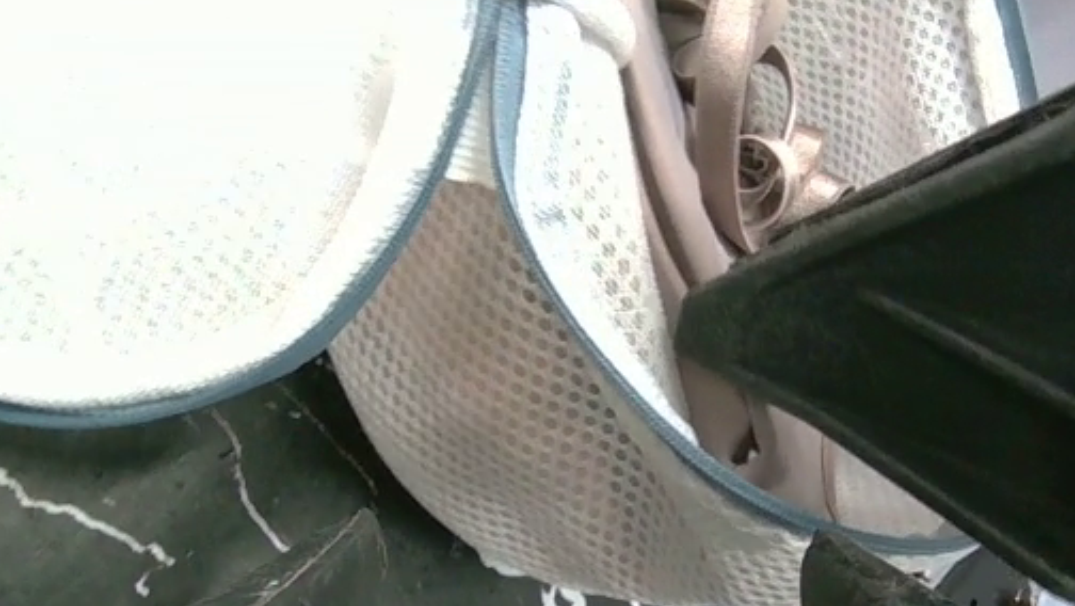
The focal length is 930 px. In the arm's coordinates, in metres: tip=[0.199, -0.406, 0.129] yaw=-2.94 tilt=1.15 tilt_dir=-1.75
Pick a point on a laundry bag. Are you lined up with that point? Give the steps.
Laundry bag: pixel (158, 154)
Where the gripper would land if lowered vertically: (305, 553)
Error right in the image ≈ -0.054 m
Error up in the image ≈ 0.073 m
Image right, in the arm's axes = (cos(yaw), sin(yaw)) = (cos(-2.94), sin(-2.94)) = (-0.980, -0.200)
Image up, in the arm's axes = (-sin(yaw), cos(yaw)) = (0.200, -0.980)
Move = error right × image right + error up × image up = -0.054 × (-0.980, -0.200) + 0.073 × (0.200, -0.980) = (0.068, -0.061) m
New position = tip + move = (0.199, -0.406) + (0.068, -0.061) = (0.267, -0.467) m
Distance to move = √(0.068² + (-0.061)²) = 0.091 m
Lined up (within 0.02 m)? 0.091 ≥ 0.02, so no
